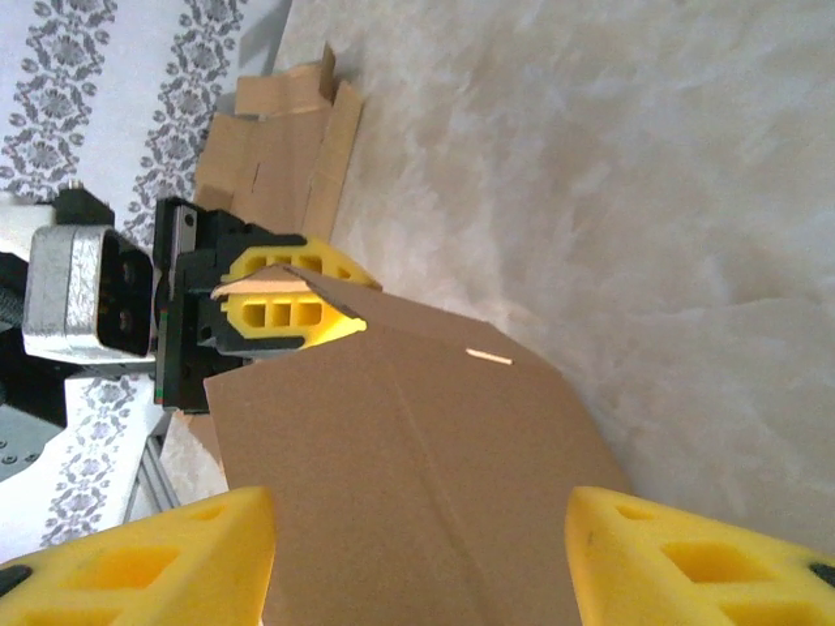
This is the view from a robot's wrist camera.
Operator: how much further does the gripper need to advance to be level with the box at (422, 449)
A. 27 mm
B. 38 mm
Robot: B
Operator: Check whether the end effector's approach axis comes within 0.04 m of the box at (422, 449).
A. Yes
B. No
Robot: A
